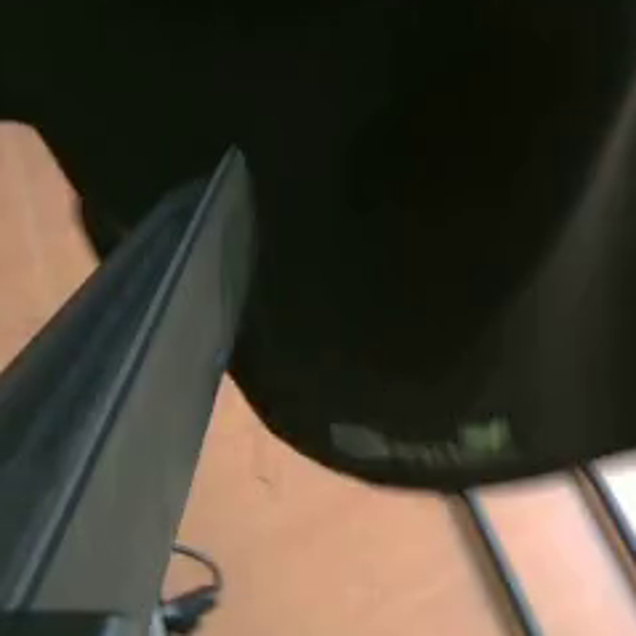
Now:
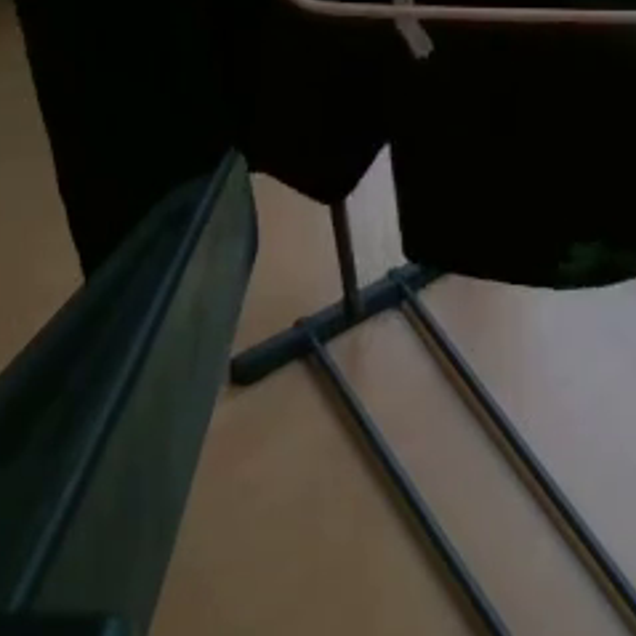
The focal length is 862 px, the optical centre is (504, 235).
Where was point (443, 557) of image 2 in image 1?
[470, 505]
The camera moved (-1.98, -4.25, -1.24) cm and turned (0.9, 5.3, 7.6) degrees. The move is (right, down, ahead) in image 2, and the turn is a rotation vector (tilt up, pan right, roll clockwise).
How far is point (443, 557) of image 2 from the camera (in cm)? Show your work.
Same point in image 1: (470, 505)
Lens distortion: small
Without the rotation = (470, 505) rotated by (-0.9, -5.3, -7.6) degrees = (427, 529)
Disparity in y = 529 − 557 = -28 px
Pixels from centre = 529 − 235 = 294 px
Depth = (focal length × move down − pixels from centre × move ahead) ÷ disparity = (862 × (-4.25) − 294 × (-1.24)) ÷ (-28) = (-3663.5 − (-364.56)) ÷ (-28) = -3298.94 ÷ (-28) = 117.8 cm
